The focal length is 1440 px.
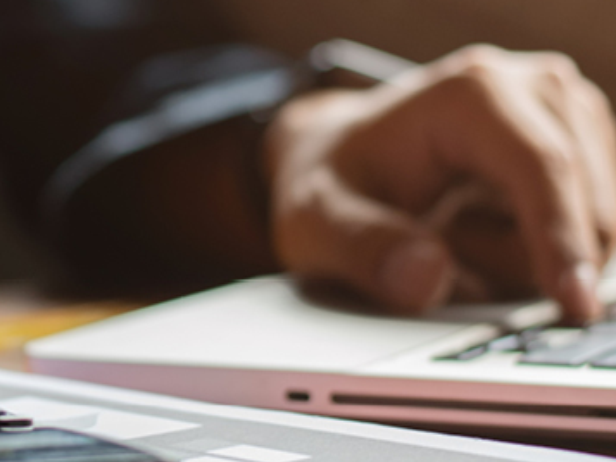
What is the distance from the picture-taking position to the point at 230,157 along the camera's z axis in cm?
98

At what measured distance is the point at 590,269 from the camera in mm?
630

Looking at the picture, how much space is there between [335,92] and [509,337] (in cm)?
40

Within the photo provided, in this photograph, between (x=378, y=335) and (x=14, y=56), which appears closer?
(x=378, y=335)

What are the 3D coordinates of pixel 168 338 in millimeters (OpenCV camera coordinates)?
(-55, 43, 572)

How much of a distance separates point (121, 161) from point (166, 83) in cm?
9

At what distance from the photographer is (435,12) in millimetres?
1187

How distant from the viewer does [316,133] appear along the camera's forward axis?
850 mm

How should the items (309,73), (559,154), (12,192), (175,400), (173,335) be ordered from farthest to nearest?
(12,192) > (309,73) > (559,154) > (173,335) > (175,400)

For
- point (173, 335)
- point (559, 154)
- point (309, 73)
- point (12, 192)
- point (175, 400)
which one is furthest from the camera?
point (12, 192)

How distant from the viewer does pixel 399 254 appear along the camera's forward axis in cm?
66

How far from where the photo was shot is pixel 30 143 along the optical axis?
1119 mm

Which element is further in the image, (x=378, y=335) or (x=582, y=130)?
(x=582, y=130)

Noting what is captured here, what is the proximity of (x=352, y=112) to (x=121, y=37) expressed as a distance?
0.34 m

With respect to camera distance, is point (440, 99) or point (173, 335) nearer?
point (173, 335)

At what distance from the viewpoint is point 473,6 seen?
3.85 feet

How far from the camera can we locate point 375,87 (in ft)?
3.00

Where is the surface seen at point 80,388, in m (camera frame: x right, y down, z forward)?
(-0.07, 0.05, 0.47)

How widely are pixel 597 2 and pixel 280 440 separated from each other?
82cm

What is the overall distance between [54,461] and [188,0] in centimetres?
95

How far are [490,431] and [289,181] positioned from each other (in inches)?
13.9

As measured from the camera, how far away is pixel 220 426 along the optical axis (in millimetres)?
405

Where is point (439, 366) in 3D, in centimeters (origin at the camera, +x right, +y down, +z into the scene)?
(4, 5, 50)
